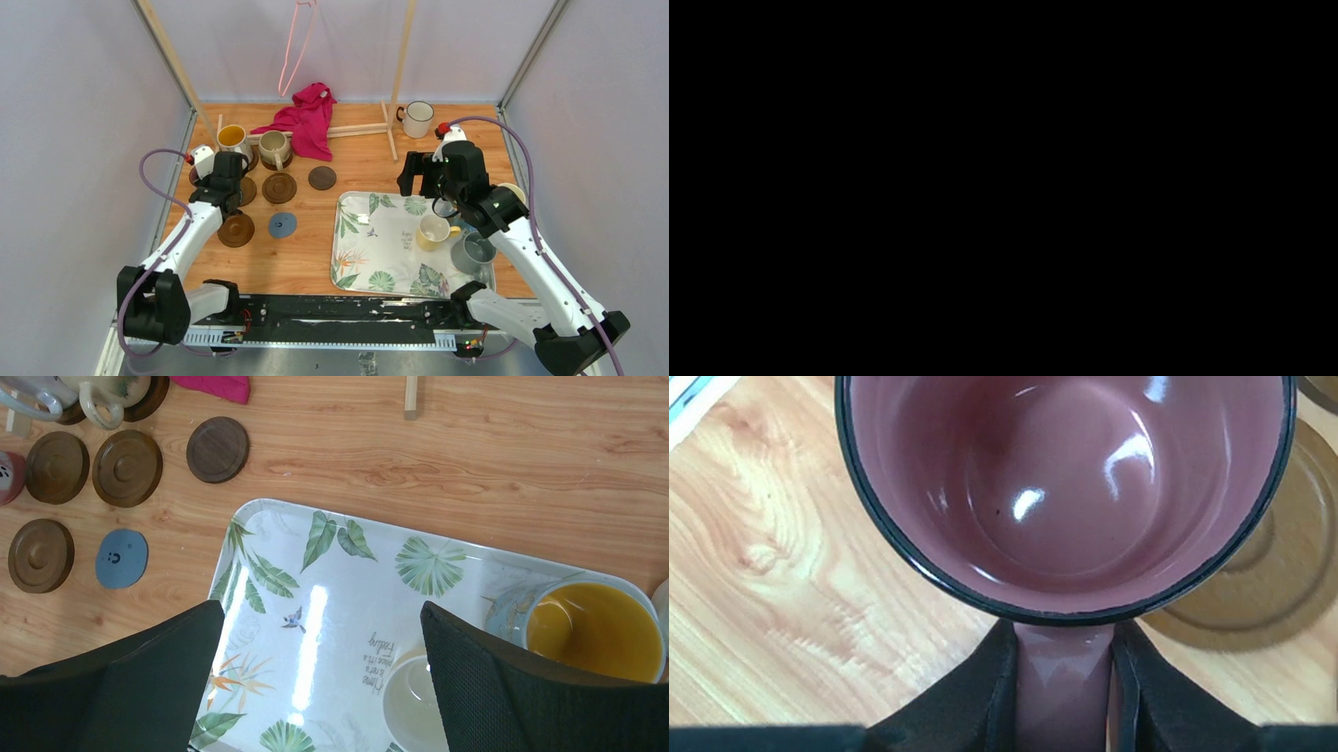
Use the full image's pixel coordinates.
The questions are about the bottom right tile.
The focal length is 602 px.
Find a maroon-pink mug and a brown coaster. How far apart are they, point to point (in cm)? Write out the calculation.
Maroon-pink mug: at (1068, 421), depth ≈ 15.0 cm
Brown coaster: at (1296, 544), depth ≈ 25.4 cm
Difference in the image plane ≈ 10.0 cm
Depth difference = 25.4 − 15.0 = 10.4 cm
Total distance = √(difference in the image plane² + depth difference²) = √(10.0² + 10.4²) = 14.4 cm
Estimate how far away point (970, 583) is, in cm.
11.5
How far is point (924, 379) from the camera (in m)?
0.129
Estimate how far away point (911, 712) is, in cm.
8.4
